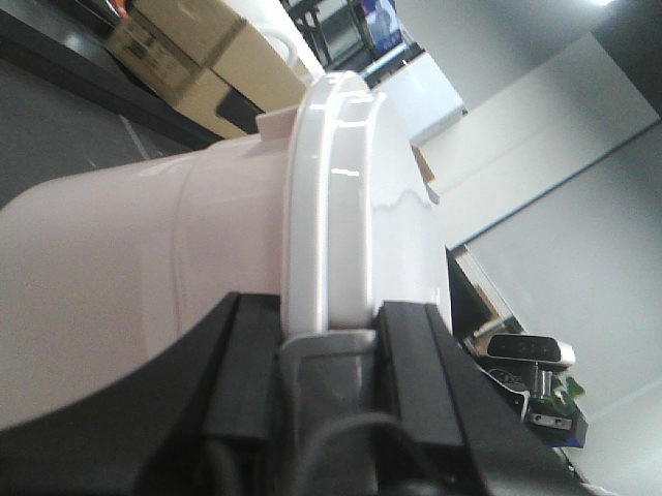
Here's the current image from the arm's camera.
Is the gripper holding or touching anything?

It seems to be gripping the edge of a large, smooth, pale object.

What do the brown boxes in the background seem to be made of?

They look like they are made of cardboard.

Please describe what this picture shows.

A dark gripper is up against a large, pale, rounded object, with brown boxes, white surfaces and a few small items in the tilted background.

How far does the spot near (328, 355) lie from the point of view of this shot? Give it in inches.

3.7

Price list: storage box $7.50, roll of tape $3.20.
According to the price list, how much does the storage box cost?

The storage box costs $7.50.

